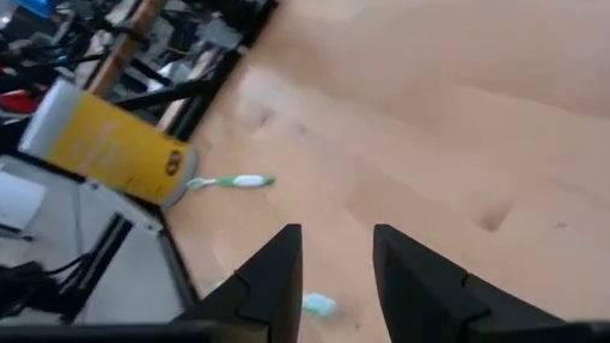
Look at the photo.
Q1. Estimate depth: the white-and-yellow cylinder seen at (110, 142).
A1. 52.9 centimeters

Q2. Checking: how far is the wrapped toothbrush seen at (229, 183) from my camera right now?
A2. 51.4 centimeters

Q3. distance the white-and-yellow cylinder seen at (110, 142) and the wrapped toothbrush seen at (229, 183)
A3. 17.5 centimeters

